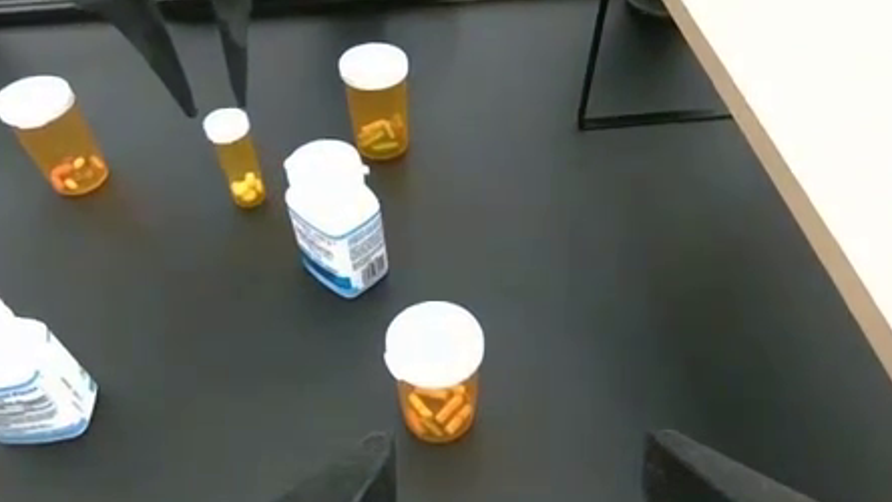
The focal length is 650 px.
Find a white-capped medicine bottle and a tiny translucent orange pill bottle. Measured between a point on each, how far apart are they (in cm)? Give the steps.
White-capped medicine bottle: pixel (5, 372), depth ≈ 29.6 cm
Tiny translucent orange pill bottle: pixel (434, 352), depth ≈ 29.3 cm
Difference across the image ≈ 19.8 cm
Depth difference = 29.6 − 29.3 = 0.3 cm
Total distance = √(difference across the image² + depth difference²) = √(19.8² + 0.3²) = 19.8 cm
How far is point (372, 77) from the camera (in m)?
0.423
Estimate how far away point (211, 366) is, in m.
0.369
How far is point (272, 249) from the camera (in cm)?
42.0
